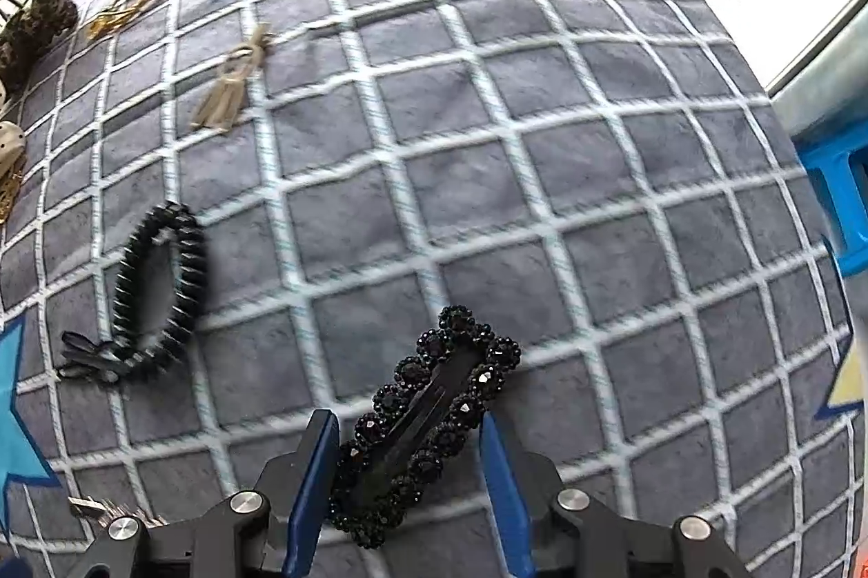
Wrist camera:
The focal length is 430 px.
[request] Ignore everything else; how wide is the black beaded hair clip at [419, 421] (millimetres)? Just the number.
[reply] 29
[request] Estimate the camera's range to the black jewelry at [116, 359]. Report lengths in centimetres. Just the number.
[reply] 13.4
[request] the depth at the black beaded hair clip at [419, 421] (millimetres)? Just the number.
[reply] 119
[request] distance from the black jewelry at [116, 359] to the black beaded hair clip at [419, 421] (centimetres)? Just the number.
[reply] 11.6
